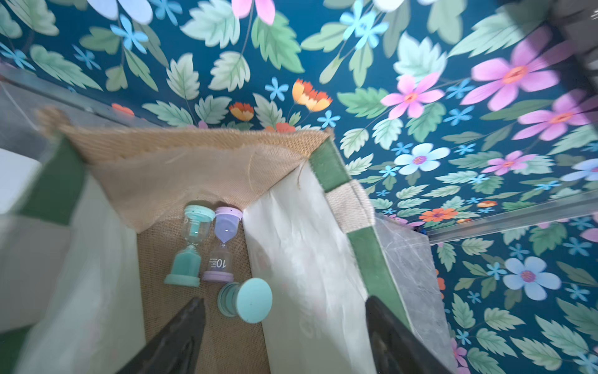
so is the end-on teal hourglass at (x=248, y=299) left of the tool tip or what
Yep.
left shift needed to align gripper with the purple hourglass at (x=223, y=246)?
Yep.
From the wrist camera, does the canvas bag at (x=193, y=145) show up left or right of the gripper?
Left.
Given the gripper's current pointing direction, how far ahead of the fingertips is the purple hourglass at (x=223, y=246)?
About 17.6 centimeters.
Robot, how far forward along the tool axis is the canvas bag at (x=193, y=145) from your fingertips?
About 7.3 centimeters.
